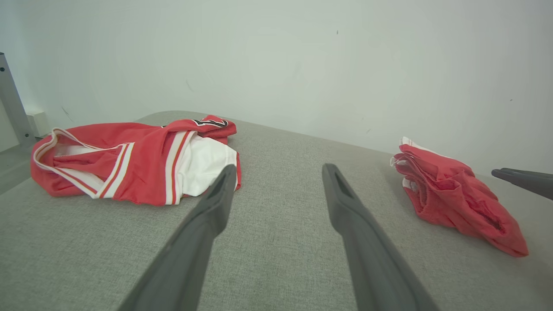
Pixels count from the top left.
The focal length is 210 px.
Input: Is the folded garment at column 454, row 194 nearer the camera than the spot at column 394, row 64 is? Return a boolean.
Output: True
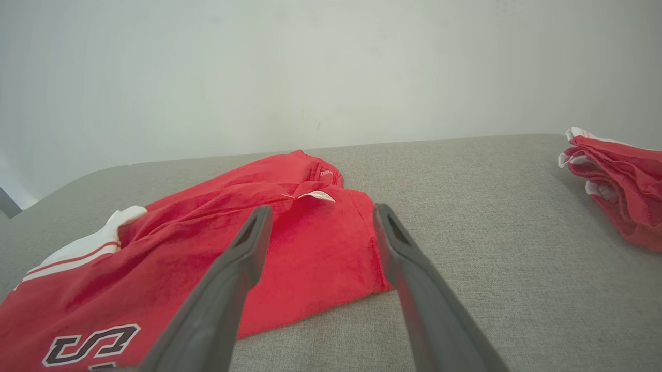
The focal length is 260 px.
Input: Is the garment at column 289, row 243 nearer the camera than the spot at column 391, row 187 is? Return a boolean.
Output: True
